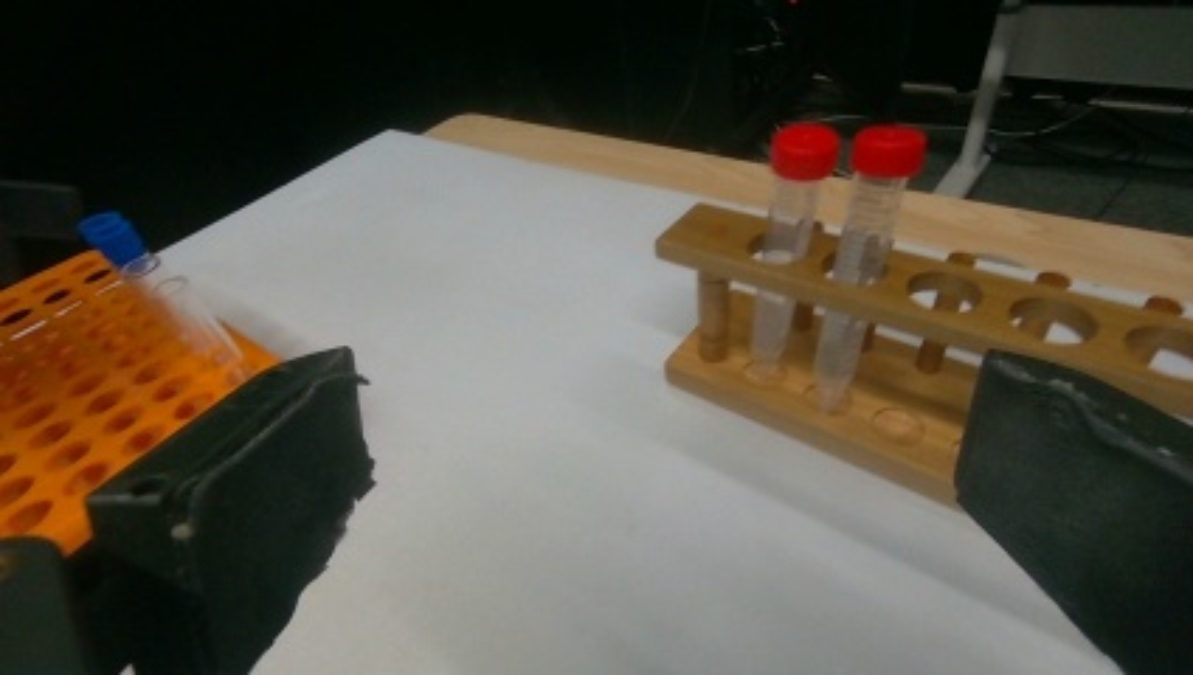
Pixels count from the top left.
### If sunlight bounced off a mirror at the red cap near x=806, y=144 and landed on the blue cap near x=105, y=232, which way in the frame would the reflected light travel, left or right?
Left

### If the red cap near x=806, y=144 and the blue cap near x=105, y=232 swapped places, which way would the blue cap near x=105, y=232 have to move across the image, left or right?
Right

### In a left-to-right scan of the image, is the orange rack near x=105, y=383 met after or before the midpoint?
Before

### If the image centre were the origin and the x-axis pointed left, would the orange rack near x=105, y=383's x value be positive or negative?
Positive

